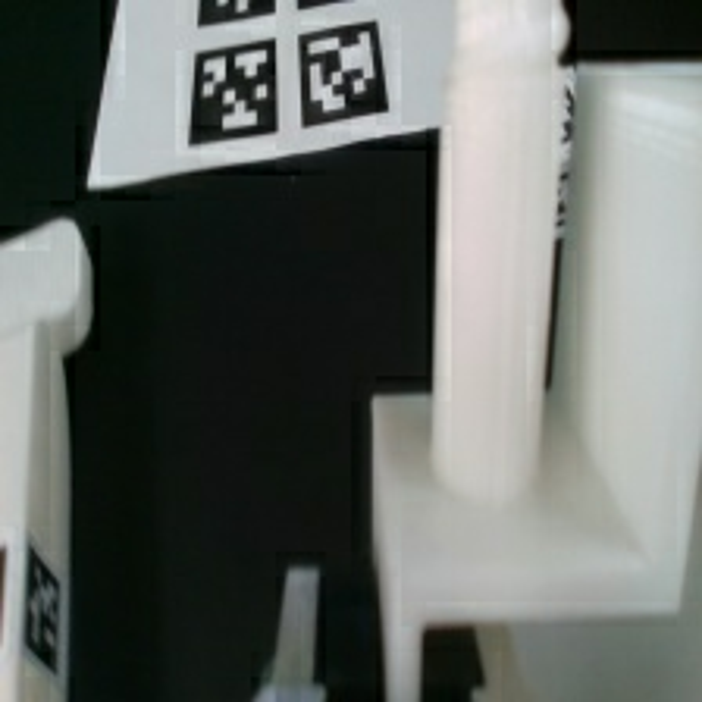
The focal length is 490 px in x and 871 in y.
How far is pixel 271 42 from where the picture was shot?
11.60 inches

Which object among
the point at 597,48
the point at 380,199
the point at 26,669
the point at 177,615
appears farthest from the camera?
the point at 597,48

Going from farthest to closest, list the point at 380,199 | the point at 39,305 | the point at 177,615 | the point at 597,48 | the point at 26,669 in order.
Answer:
the point at 597,48
the point at 380,199
the point at 39,305
the point at 177,615
the point at 26,669

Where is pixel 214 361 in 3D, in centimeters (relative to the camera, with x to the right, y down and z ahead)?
(-6.2, 0.4, 21.6)

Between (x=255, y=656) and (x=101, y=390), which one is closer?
(x=255, y=656)

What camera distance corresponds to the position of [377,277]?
0.229 meters

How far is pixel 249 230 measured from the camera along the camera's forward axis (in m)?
0.243

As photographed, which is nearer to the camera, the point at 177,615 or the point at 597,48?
the point at 177,615

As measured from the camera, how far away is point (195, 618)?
178 mm

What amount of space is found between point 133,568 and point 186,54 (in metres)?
0.181

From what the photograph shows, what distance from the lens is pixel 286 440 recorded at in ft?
0.661

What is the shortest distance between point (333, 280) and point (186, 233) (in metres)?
0.076

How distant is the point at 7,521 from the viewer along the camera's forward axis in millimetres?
161

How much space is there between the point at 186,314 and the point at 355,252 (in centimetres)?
8.0

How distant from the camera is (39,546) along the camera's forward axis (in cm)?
16.8

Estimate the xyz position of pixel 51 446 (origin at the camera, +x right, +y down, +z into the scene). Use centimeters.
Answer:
(-11.5, 2.1, 18.8)

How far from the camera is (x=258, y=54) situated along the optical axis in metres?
0.292

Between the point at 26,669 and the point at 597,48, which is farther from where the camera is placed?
the point at 597,48

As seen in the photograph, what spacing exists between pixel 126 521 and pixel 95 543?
0.039 feet

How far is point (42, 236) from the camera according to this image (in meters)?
0.216

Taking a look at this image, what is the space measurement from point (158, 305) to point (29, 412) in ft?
0.203

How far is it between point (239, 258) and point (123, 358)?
0.057 metres

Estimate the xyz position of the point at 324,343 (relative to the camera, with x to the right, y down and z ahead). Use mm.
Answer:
(-14, -1, 218)
